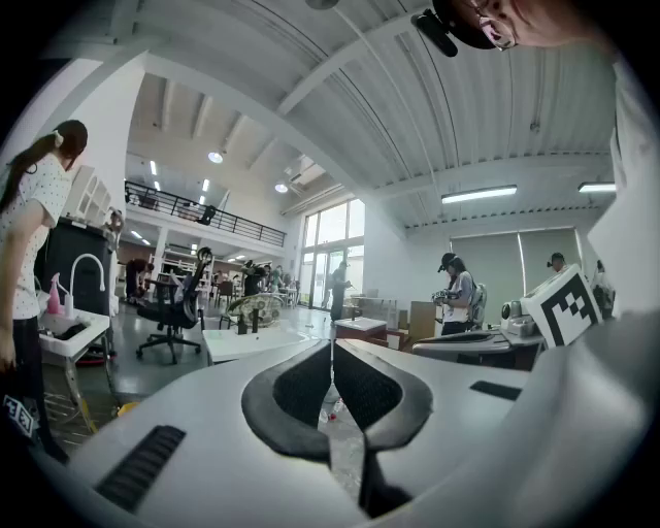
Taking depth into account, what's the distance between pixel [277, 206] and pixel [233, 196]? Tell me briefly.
The direct distance between pixel [277, 206] and pixel [233, 196] works out to 2.06 m.

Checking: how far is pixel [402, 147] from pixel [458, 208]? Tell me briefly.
As the crow flies, pixel [402, 147] to pixel [458, 208] is 2.07 m.

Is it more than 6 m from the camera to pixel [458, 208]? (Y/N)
N

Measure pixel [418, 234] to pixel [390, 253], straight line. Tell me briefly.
The straight-line distance between pixel [418, 234] and pixel [390, 253] is 0.89 m.

